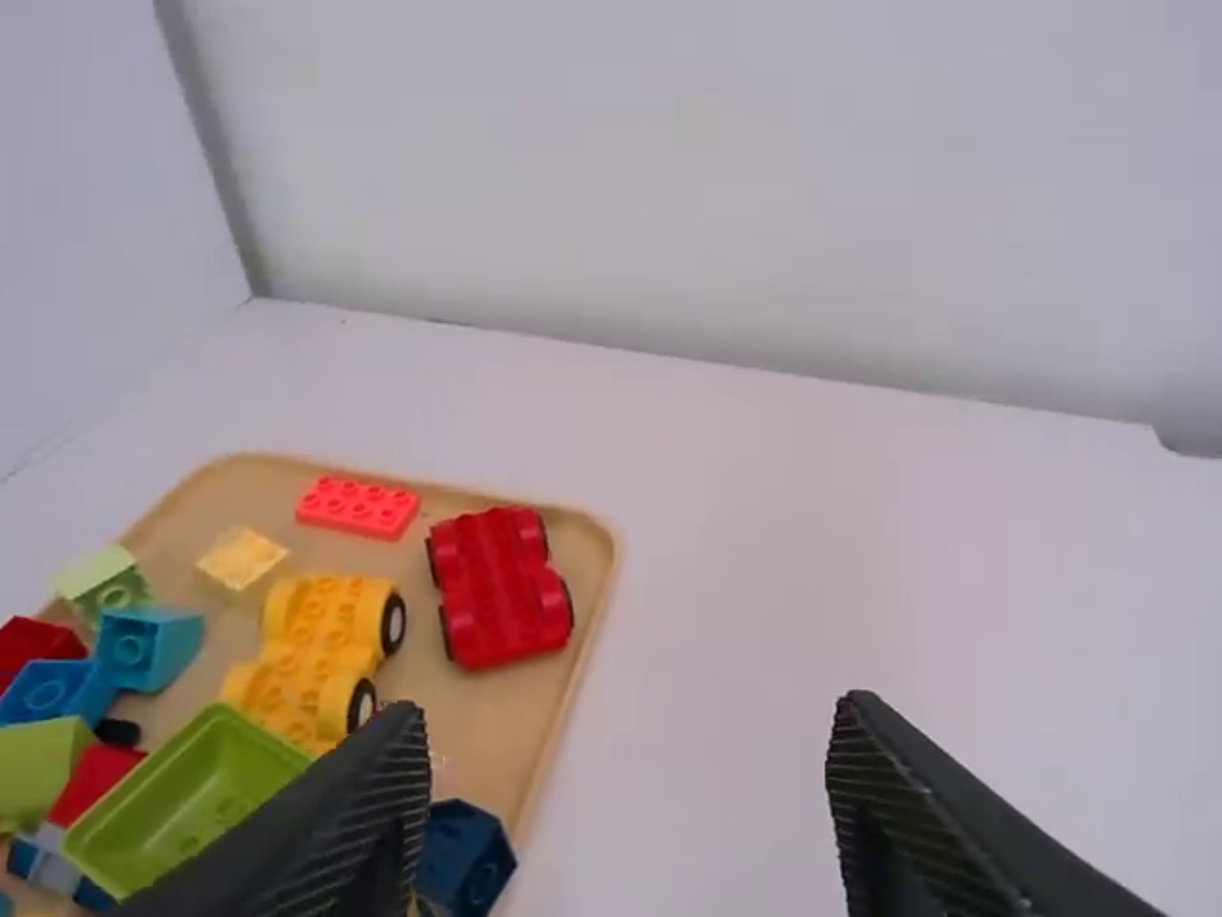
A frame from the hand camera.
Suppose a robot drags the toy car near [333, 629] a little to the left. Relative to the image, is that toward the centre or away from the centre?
away from the centre

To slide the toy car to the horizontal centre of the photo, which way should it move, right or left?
right

